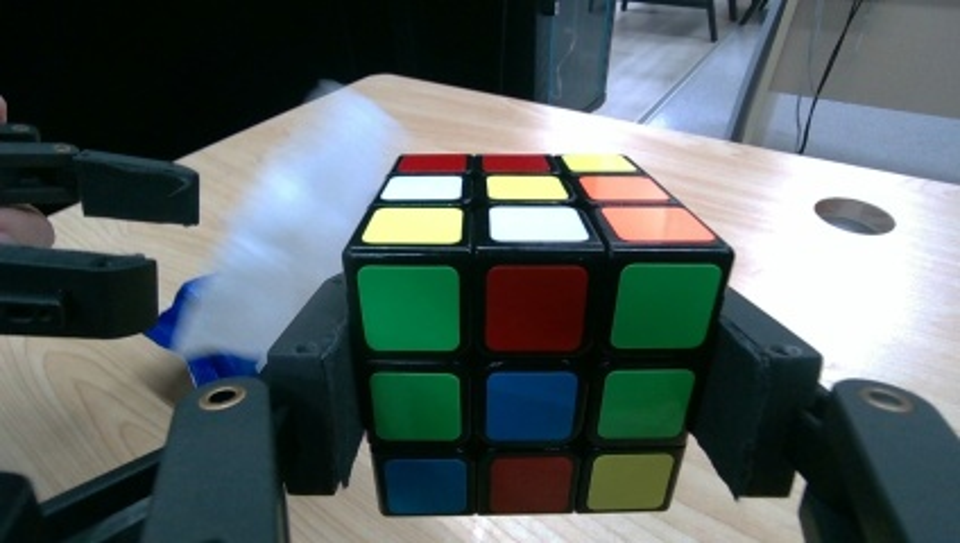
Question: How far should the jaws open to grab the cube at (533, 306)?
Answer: Approximately 5.3 centimetres.

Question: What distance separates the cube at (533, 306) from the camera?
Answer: Approximately 6.7 centimetres.

